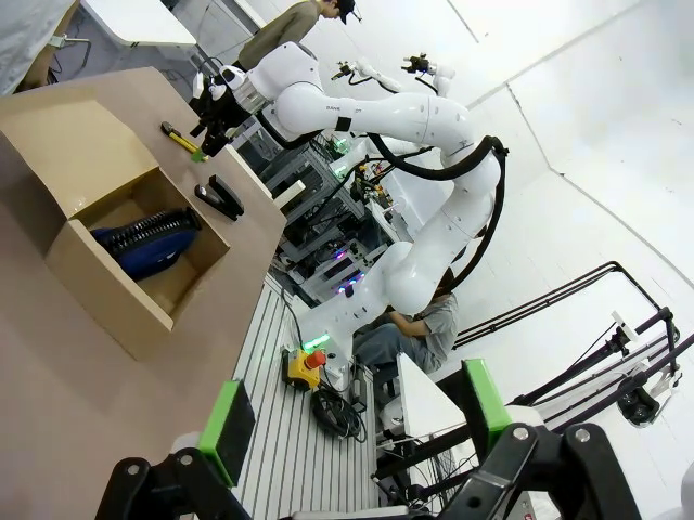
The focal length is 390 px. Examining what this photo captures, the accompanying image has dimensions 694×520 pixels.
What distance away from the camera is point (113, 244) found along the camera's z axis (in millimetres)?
407

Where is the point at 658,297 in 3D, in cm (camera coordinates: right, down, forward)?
(228.5, 22.7, 223.3)

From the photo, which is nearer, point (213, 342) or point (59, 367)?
point (59, 367)

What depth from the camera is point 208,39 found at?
323.1 cm

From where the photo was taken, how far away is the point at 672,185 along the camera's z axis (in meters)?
2.74

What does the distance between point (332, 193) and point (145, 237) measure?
2034 millimetres

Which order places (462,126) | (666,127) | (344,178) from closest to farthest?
(462,126) → (344,178) → (666,127)

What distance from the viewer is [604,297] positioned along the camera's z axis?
250.7 cm

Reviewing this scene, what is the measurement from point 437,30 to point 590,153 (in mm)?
2281

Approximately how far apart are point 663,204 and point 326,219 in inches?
118.47

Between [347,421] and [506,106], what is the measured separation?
4042mm

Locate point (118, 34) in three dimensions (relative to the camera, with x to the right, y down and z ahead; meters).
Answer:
(-0.607, -0.617, 0.786)

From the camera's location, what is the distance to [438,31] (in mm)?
3471

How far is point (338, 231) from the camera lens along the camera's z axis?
9.029ft

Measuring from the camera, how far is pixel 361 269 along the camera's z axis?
2846 millimetres

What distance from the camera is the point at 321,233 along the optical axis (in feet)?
9.04

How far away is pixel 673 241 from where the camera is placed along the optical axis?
2.41 meters

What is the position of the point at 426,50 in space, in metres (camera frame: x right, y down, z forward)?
(0.820, -2.232, 3.581)

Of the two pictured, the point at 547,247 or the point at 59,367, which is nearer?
the point at 59,367

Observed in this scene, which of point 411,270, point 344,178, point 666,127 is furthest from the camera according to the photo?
point 666,127

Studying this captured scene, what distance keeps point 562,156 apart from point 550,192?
641mm

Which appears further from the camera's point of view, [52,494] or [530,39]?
[530,39]

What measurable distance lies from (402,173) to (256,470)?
7.497ft
